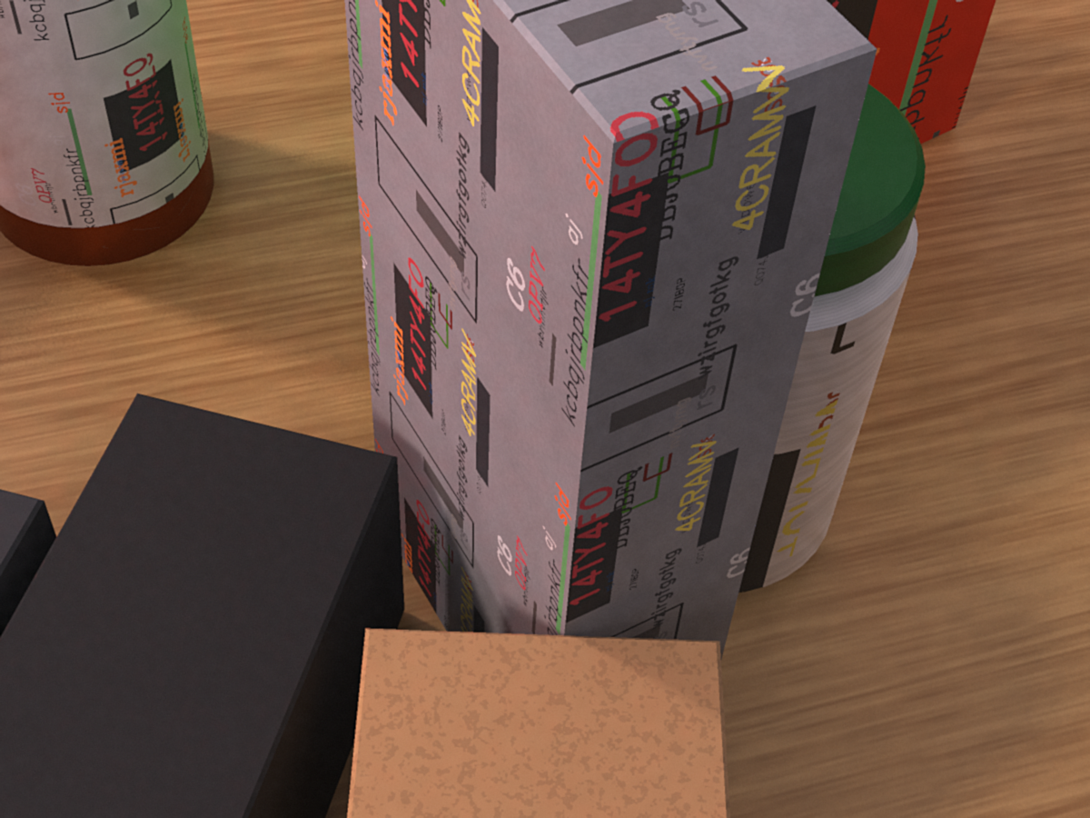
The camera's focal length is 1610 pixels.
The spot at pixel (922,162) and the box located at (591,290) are 4 inches apart.
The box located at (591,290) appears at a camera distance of 9 inches.
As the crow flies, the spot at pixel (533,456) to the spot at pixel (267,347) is 7 inches.
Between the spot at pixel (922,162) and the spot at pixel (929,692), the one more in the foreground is the spot at pixel (922,162).
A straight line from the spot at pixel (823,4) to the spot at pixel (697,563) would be 5 inches long.
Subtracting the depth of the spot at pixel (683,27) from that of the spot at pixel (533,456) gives 2 inches.
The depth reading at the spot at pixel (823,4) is 9 inches.
